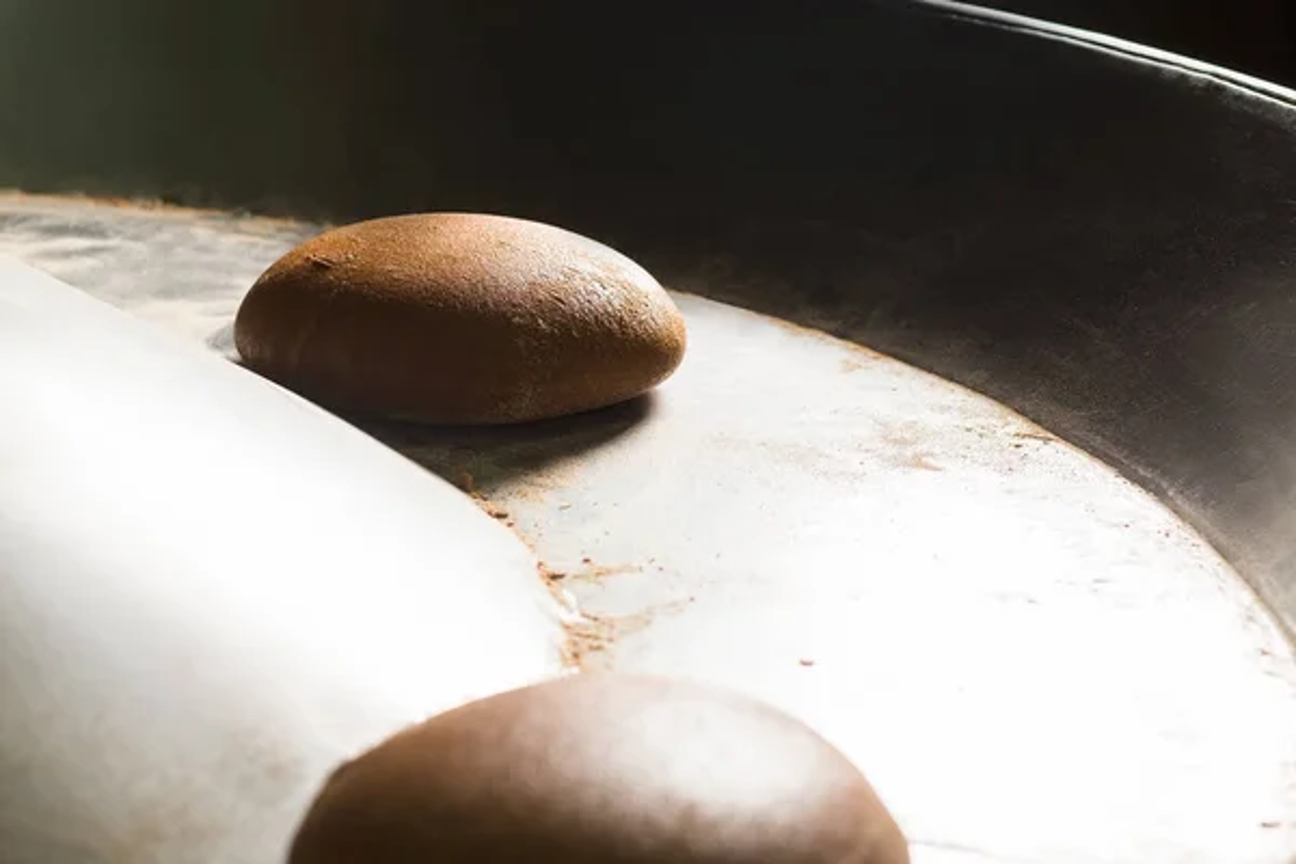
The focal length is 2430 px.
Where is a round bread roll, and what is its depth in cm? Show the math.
Pixel: (459, 322)
Endpoints: (238, 314), (683, 327)
Size in the image = sqrt((683 - 238)^2 + (327 - 314)^2) = 445 px
Real size: about 24.0 cm
Distance = focal length * real size / size in the image = 2430 * 24.0 / 445 = 131.1 cm
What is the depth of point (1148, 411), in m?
1.324
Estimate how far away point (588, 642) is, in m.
1.084
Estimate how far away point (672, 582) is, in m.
1.154
